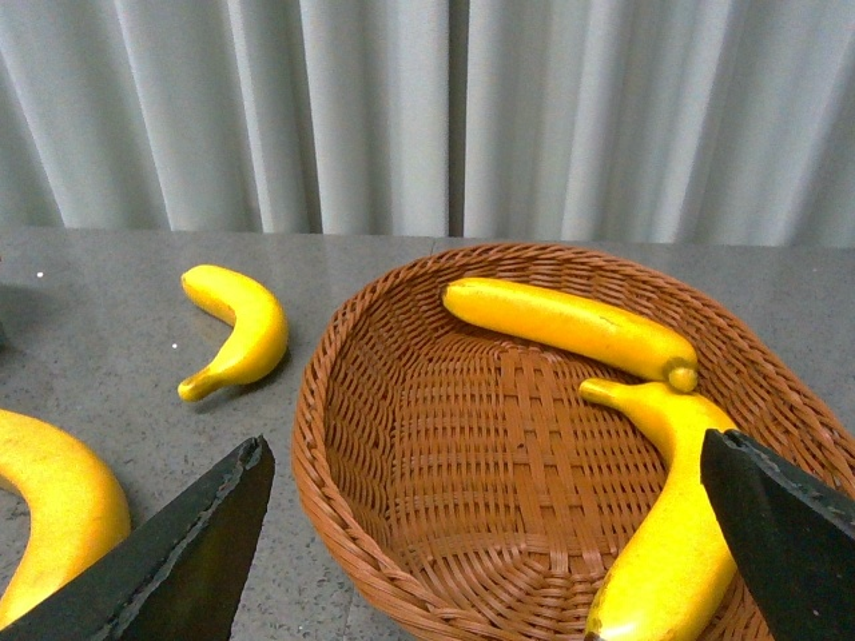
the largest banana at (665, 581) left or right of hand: Right.
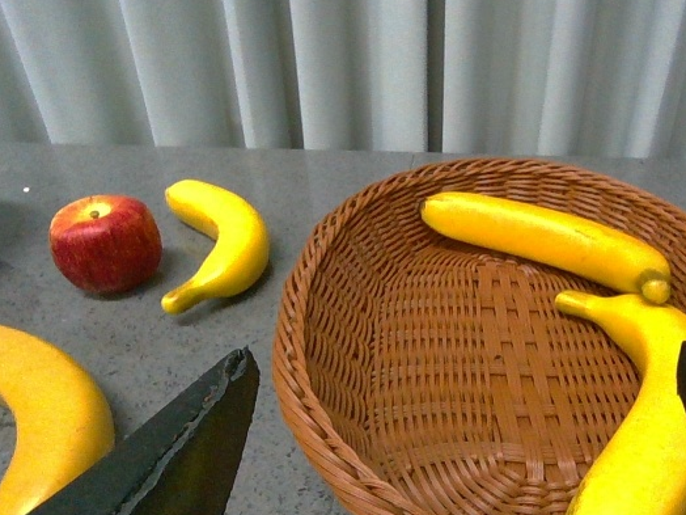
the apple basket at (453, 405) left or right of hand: Right.
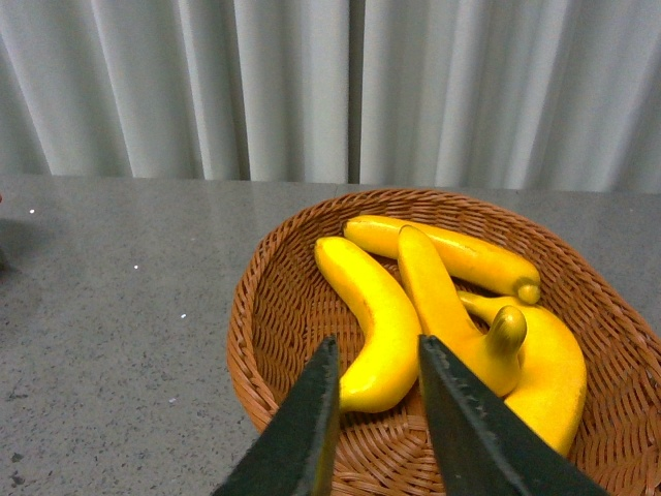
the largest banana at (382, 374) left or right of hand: Right.
